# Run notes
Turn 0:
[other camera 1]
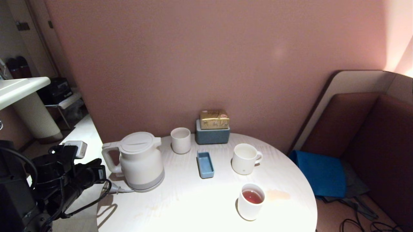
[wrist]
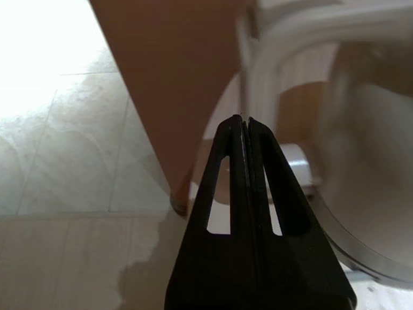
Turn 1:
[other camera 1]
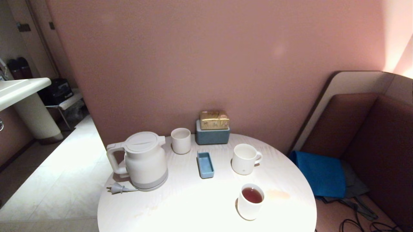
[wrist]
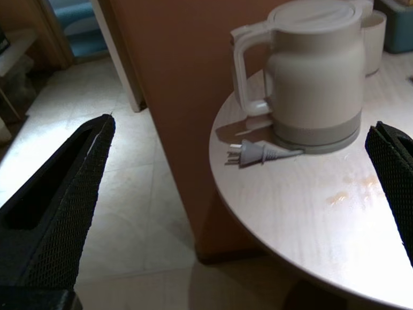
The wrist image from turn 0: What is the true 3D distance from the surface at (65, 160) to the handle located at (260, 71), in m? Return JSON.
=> {"estimate_m": 1.20}
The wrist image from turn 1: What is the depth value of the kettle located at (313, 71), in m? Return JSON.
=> {"estimate_m": 0.44}
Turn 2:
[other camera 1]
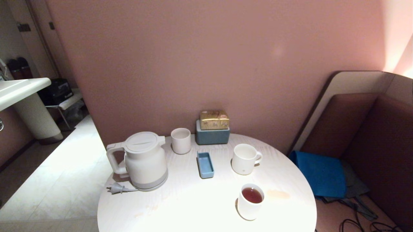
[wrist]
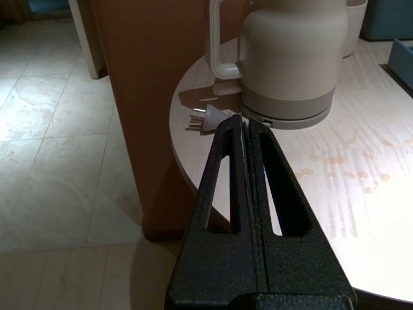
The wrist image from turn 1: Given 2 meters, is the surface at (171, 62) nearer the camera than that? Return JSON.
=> {"estimate": true}
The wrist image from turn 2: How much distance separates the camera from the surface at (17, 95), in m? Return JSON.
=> {"estimate_m": 1.93}
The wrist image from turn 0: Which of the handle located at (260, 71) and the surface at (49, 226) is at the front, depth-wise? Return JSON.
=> {"estimate": "handle located at (260, 71)"}
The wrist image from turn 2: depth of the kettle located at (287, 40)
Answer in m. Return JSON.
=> {"estimate_m": 0.41}
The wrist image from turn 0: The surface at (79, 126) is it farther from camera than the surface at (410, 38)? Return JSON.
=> {"estimate": true}
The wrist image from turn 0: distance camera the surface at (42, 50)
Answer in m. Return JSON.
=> {"estimate_m": 1.51}
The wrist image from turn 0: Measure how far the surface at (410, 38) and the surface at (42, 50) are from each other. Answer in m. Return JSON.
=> {"estimate_m": 1.66}
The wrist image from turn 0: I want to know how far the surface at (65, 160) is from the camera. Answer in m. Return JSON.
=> {"estimate_m": 1.21}
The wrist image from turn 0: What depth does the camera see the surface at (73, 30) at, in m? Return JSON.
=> {"estimate_m": 1.56}
